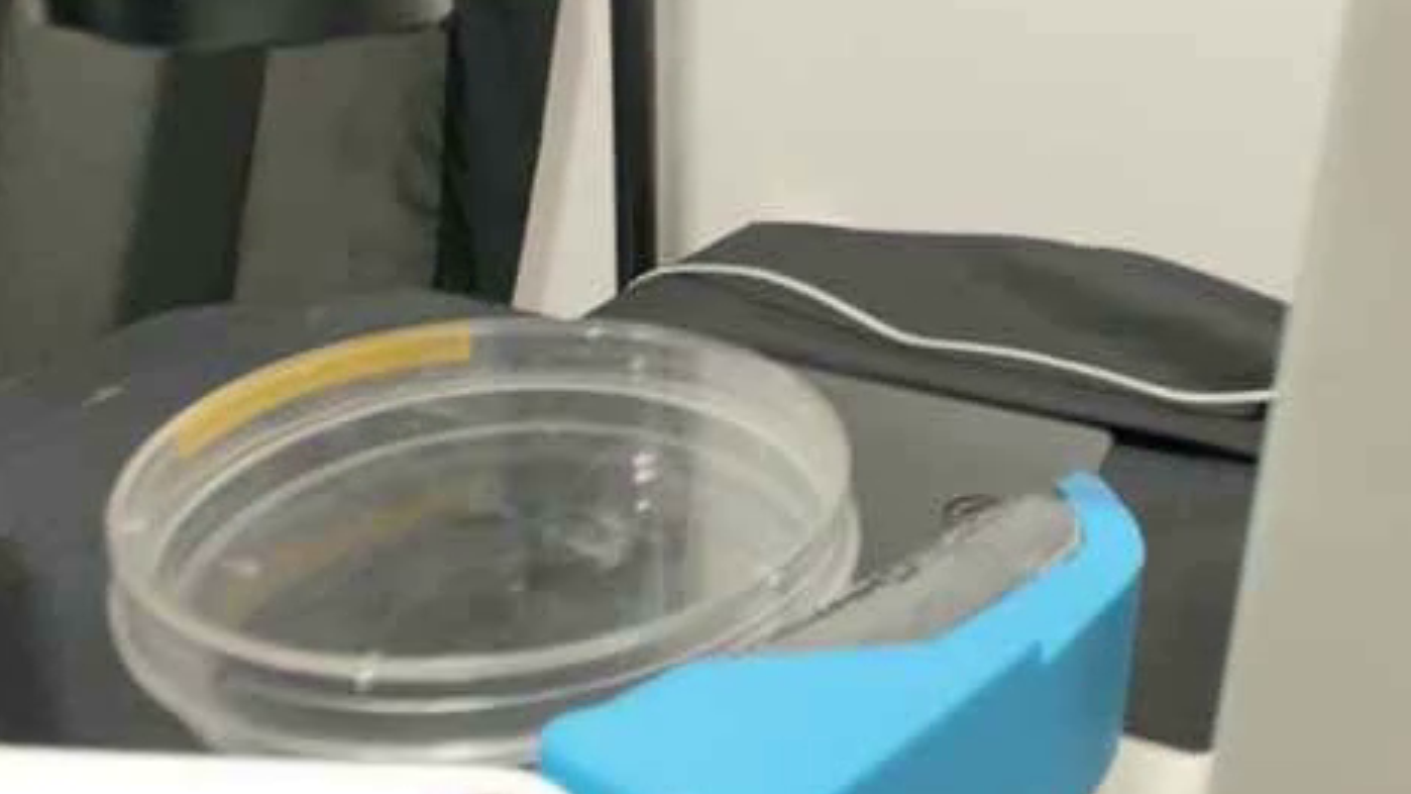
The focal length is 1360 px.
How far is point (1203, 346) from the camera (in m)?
0.78
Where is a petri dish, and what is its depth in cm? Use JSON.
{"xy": [498, 534], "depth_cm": 19.1}
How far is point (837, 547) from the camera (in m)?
0.18
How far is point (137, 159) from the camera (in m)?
0.80
